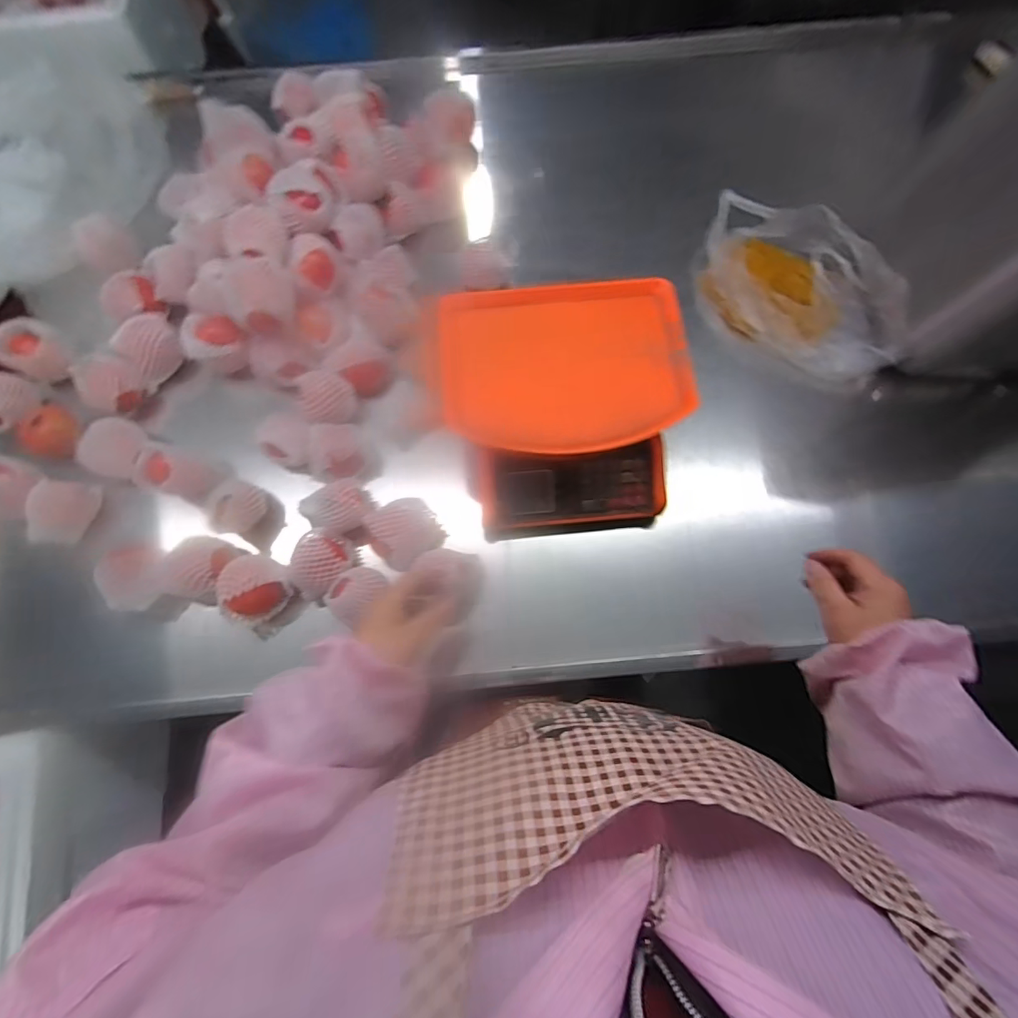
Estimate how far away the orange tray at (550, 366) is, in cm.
57.4
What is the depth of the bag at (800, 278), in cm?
69.3
